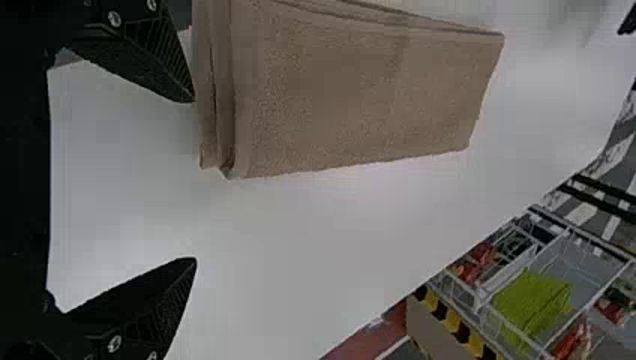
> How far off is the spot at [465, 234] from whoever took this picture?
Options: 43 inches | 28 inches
28 inches
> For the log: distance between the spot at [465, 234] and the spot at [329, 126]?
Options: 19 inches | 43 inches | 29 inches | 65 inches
19 inches
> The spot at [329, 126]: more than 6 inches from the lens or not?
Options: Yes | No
Yes
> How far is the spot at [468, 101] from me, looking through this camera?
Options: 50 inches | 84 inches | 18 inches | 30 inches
18 inches
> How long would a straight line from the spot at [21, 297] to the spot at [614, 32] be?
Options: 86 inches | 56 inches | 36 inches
36 inches
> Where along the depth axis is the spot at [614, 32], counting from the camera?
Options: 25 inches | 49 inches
25 inches
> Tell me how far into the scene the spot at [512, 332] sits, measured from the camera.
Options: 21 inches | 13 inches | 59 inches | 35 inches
59 inches
